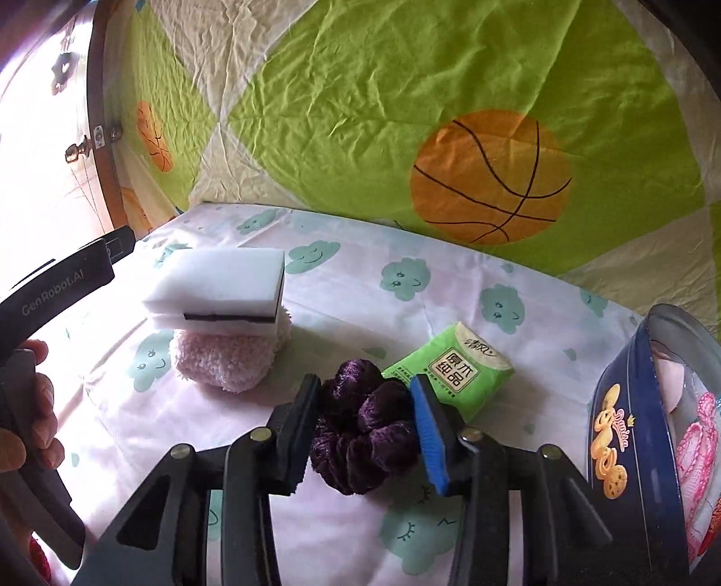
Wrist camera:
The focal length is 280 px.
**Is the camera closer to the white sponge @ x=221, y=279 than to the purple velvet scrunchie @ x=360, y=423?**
no

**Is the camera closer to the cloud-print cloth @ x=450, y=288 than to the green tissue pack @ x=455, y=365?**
no

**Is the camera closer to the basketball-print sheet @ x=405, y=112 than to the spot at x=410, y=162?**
yes

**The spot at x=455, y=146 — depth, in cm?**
19.5 cm or so.

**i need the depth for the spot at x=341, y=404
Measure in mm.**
108 mm from the camera.

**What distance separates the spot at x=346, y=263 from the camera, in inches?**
About 10.4 in.

